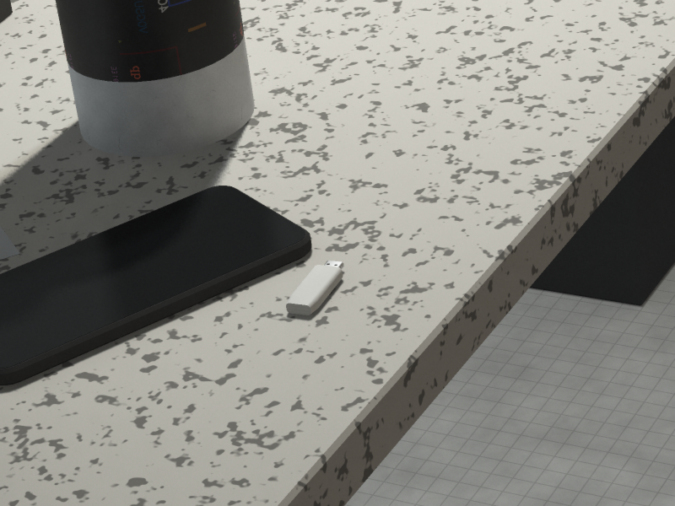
**How far is the plug at (315, 288) from where the picture was taken, in m? Answer in JSON.**
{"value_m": 0.96}

**In this picture, how far from the camera is point (405, 446), in m? Answer in JSON.**
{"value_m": 2.19}

**camera to point (257, 252) distance pls
I need it in m. Answer in JSON.**
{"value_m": 0.99}

**Estimate depth: point (132, 46). I need it in m. Answer in JSON.**
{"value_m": 1.08}

**Point (125, 245) is how far from the camera, in m? Answer in JSON.**
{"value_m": 1.01}

**How far does point (484, 353) lie from the point of view of this shot, in m? Answer in JSON.**
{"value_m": 2.32}

**Please tell me the depth of point (151, 135) as seen from the camera. I need it in m. Answer in JSON.**
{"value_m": 1.10}

**distance from the plug at (315, 288) to point (135, 61), in m? Answer in JSON.**
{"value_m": 0.18}

